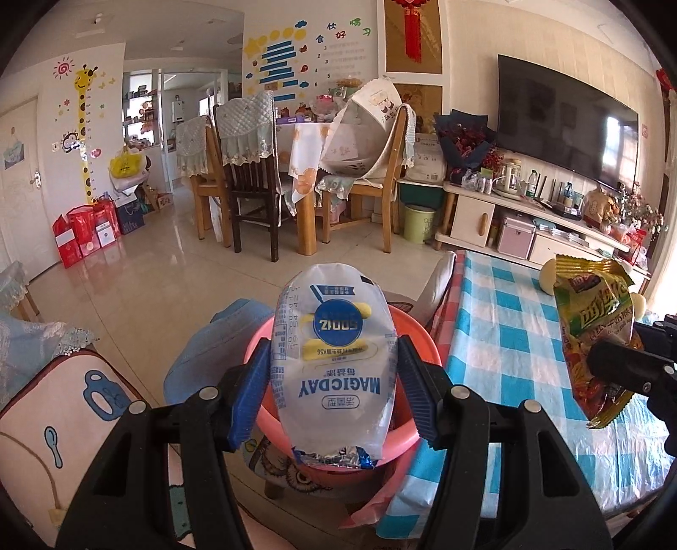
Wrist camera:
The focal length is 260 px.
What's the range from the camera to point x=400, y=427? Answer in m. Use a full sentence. The depth of point x=400, y=427 is 0.184 meters.
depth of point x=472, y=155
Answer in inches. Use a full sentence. From the viewpoint of this photo, point x=472, y=155 is 50.2 inches away.
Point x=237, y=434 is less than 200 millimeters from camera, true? Yes
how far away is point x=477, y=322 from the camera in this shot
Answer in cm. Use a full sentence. Point x=477, y=322 lies at roughly 36.9 centimeters from the camera.
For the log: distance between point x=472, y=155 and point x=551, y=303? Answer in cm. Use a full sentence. The estimated distance from point x=551, y=303 to point x=472, y=155 is 123.3 centimeters.
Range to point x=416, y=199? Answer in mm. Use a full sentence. The camera is separated from point x=416, y=199 by 1604 millimeters.
